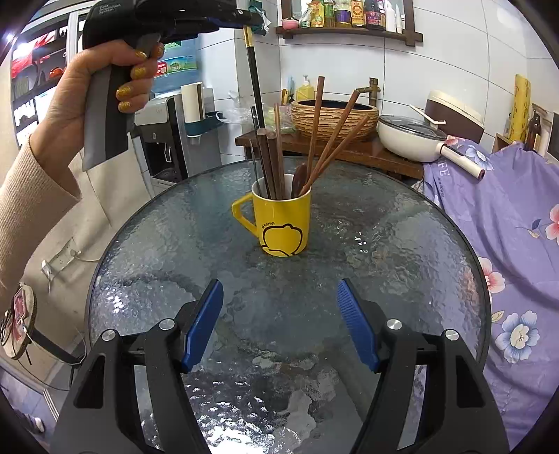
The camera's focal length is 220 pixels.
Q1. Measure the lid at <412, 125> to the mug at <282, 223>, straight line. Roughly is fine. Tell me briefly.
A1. Approximately 0.68 m.

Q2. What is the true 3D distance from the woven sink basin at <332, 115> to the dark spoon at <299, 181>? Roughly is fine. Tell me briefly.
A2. 0.58 m or so.

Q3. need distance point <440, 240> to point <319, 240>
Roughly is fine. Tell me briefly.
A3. Roughly 0.26 m.

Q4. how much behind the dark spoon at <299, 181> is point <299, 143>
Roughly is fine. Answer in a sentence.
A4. The gap is 0.54 m.

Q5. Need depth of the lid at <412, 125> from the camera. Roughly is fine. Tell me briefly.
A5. About 0.61 m from the camera.

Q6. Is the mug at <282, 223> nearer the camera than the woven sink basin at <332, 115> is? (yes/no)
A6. yes

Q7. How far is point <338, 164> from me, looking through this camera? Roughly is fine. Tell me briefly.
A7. Looks like 0.62 m.

